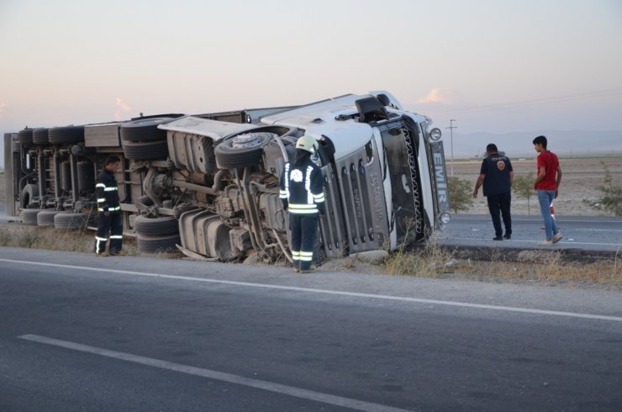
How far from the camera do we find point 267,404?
4711 mm

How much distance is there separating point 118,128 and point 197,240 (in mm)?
3301

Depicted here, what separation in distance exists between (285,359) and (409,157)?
658cm

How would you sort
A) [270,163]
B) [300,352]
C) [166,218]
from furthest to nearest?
[166,218] → [270,163] → [300,352]

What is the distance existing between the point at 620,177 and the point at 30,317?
59763 millimetres

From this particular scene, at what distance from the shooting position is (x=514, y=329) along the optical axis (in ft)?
20.5

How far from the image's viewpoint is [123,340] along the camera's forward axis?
645 cm

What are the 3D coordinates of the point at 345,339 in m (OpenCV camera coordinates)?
(0.27, 1.05, 6.20)

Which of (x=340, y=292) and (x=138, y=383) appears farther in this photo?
(x=340, y=292)

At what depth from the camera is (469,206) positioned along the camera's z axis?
32.8 m

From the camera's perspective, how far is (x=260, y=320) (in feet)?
23.0

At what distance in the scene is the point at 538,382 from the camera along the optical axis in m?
4.87

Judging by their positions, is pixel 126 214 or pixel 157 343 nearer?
pixel 157 343

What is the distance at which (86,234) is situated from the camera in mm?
16984

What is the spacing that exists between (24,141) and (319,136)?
10.0 m

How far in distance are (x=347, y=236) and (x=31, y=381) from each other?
6012mm

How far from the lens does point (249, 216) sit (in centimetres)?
1130

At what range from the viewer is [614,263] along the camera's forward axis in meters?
10.3

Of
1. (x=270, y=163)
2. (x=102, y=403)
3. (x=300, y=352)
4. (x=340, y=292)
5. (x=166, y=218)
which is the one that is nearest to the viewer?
(x=102, y=403)

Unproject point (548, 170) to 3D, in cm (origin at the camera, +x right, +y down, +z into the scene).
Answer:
(373, -56, 1242)

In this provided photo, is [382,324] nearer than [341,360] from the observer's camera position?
No

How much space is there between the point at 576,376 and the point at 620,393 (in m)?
0.38

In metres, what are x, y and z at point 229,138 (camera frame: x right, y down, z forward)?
(-1.17, -0.97, 11.39)
